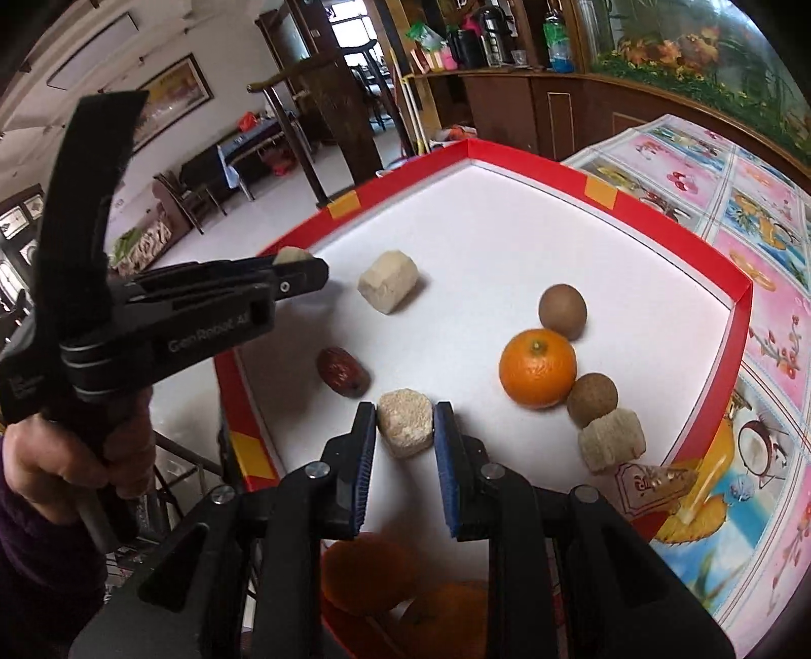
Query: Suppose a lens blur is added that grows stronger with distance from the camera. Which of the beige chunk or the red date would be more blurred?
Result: the red date
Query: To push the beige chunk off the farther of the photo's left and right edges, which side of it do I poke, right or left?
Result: right
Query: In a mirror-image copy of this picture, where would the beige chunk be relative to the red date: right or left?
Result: left
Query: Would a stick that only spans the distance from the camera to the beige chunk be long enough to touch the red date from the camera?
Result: no
